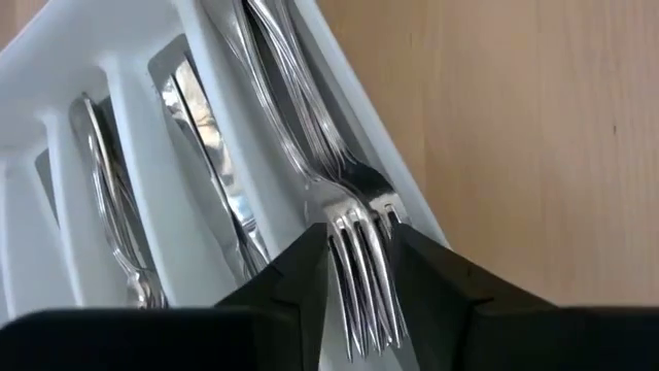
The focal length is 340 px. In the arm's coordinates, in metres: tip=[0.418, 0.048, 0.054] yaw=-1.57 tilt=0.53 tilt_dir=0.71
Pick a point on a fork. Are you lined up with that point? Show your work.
Fork: at (354, 283)
Spot straight below the gripper: (380, 233)
Error right in the picture ≈ -0.010 m
Error up in the picture ≈ -0.021 m
Picture right, in the arm's axes = (cos(yaw), sin(yaw)) = (cos(-1.57), sin(-1.57)) = (0.001, -1.000)
Picture up, in the arm's axes = (-sin(yaw), cos(yaw)) = (1.000, 0.001)
Move = error right × picture right + error up × picture up = -0.010 × (0.001, -1.000) + (-0.021) × (1.000, 0.001) = (-0.021, 0.010) m
Goal = tip + move = (0.418, 0.048) + (-0.021, 0.010) = (0.397, 0.058) m
Distance to move = √((-0.021)² + 0.010²) = 0.023 m
Lined up (within 0.02 m)? 0.023 ≥ 0.02, so no
